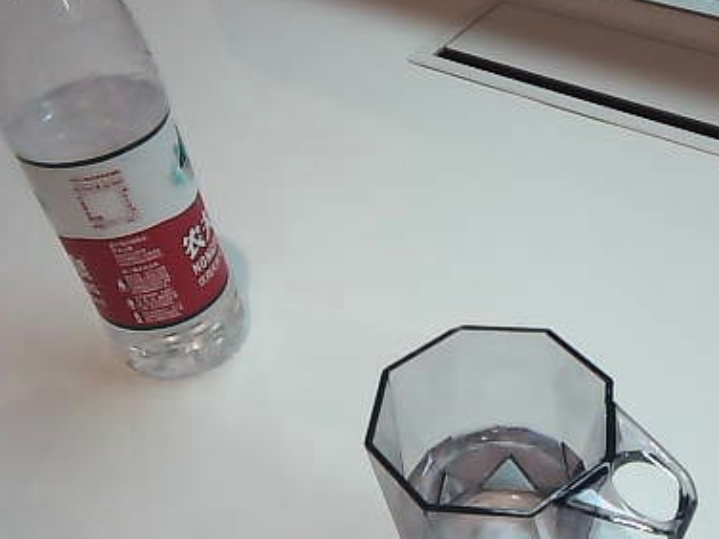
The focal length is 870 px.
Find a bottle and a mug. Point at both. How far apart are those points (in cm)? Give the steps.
Bottle: at (104, 159), depth ≈ 33.3 cm
Mug: at (503, 484), depth ≈ 34.3 cm
Offset across the image ≈ 19.8 cm
Depth offset = 34.3 - 33.3 = 1.0 cm
Straight-line distance = sqrt(offset across the image^2 + depth offset^2) = sqrt(19.8^2 + 1.0^2) = 19.8 cm
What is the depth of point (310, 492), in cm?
37.9
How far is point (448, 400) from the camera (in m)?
0.309
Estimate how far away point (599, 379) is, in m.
0.281
